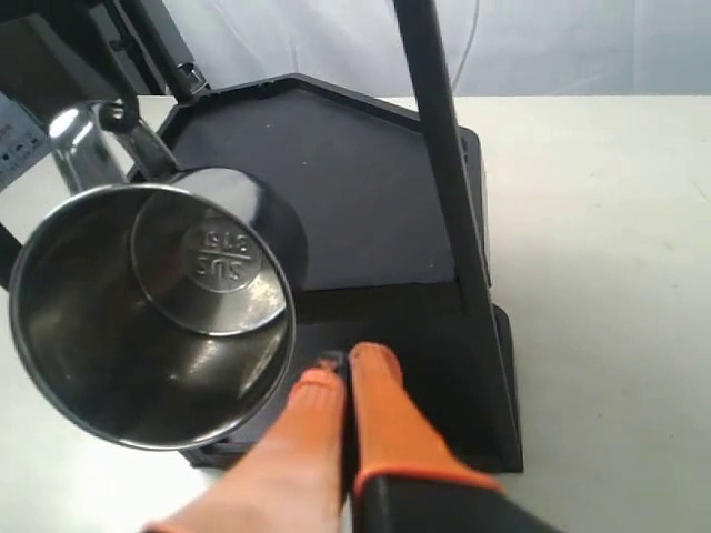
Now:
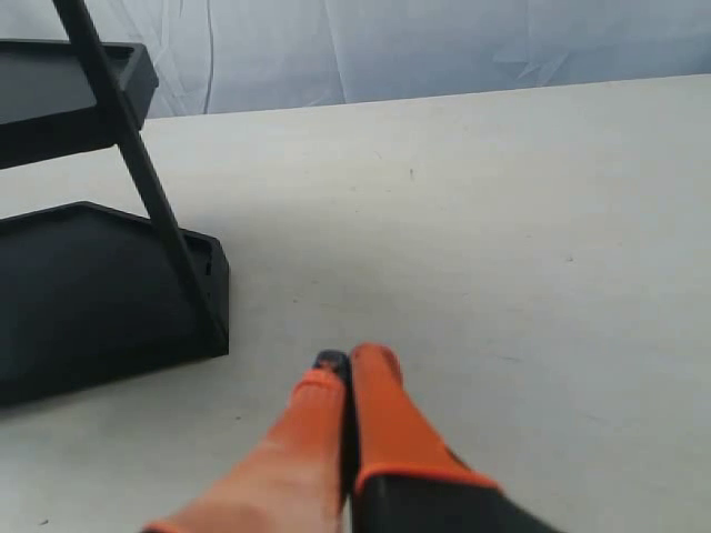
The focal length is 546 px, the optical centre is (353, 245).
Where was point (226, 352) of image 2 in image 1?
[521, 469]
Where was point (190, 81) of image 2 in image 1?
[446, 49]
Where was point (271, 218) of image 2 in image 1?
[557, 273]
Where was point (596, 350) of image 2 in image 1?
out of view
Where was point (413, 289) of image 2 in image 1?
out of view
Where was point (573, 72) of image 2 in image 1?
out of view
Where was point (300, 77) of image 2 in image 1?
[580, 50]
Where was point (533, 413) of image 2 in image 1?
out of view
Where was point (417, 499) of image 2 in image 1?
on the gripper
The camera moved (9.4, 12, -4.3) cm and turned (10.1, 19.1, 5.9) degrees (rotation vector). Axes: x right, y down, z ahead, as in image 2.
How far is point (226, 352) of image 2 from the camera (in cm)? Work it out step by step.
Match in image 1: (521, 469)
Lens distortion: small
Without the rotation = (521, 469) rotated by (-10.1, -19.1, -5.9) degrees = (368, 565)
Shift in y = 565 - 352 = 213 px
Pixels from centre = 565 - 245 = 320 px
Depth = (focal length * move down - pixels from centre * move ahead) / shift = (546 * 12 - 320 * (-4.3)) / 213 = (6552 - (-1376)) / 213 = 7928 / 213 = 37.2 cm
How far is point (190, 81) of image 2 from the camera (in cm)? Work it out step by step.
Match in image 1: (446, 49)
Lens distortion: small
Without the rotation = (446, 49) rotated by (-10.1, -19.1, -5.9) degrees = (247, 153)
Shift in y = 153 - 81 = 72 px
Pixels from centre = 153 - 245 = -92 px
Depth = (focal length * move down - pixels from centre * move ahead) / shift = (546 * 12 - (-92) * (-4.3)) / 72 = (6552 - 395.6) / 72 = 6156.4 / 72 = 85.5 cm
